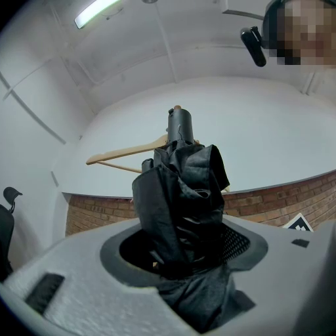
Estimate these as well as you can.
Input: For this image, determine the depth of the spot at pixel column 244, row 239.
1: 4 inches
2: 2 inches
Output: 2
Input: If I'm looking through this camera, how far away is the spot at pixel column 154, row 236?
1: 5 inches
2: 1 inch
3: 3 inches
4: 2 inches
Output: 3
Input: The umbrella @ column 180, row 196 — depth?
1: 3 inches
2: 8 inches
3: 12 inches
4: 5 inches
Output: 1
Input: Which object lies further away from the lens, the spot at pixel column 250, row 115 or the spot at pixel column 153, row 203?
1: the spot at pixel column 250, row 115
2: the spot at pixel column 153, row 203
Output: 1
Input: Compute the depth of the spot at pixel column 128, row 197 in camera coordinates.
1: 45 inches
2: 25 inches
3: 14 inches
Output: 2
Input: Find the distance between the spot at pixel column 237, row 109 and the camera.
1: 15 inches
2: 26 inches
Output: 2
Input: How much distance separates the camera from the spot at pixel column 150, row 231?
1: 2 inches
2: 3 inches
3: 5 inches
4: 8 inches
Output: 2
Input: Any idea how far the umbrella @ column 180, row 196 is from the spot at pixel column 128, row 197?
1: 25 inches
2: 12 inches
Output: 1
